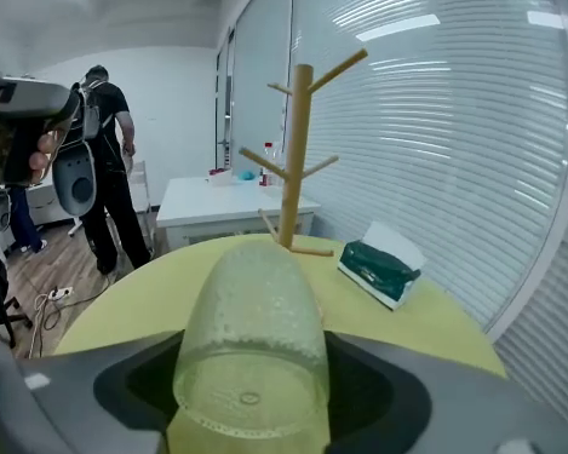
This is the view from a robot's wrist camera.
Q: what is distance of the surface at (185, 316) to the camera
Measure in centimetres. Answer in JSON.
A: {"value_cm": 24.7}
Q: Does the surface at (315, 157) lie farther from the camera than the surface at (185, 171)? Answer in JSON.
A: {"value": false}
Q: Out of the surface at (195, 167) and the surface at (279, 377), which one is the farther away? Answer in JSON.
A: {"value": "surface at (195, 167)"}
